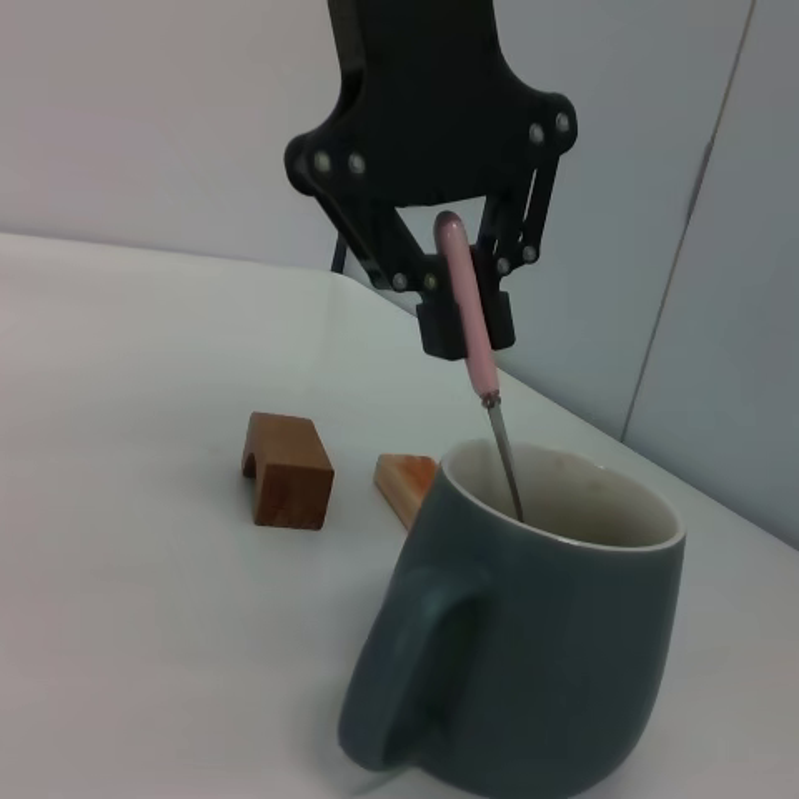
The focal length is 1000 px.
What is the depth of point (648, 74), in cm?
65.8
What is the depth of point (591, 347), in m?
0.70
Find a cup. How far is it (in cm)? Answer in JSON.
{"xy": [526, 665], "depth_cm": 28.0}
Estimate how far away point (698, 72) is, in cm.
62.5
